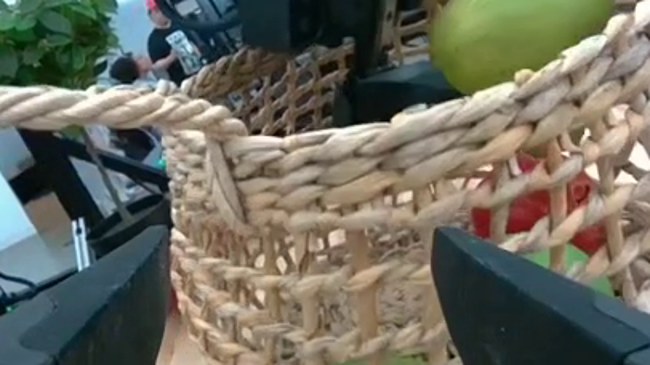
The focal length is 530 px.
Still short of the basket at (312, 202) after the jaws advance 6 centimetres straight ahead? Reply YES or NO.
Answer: NO
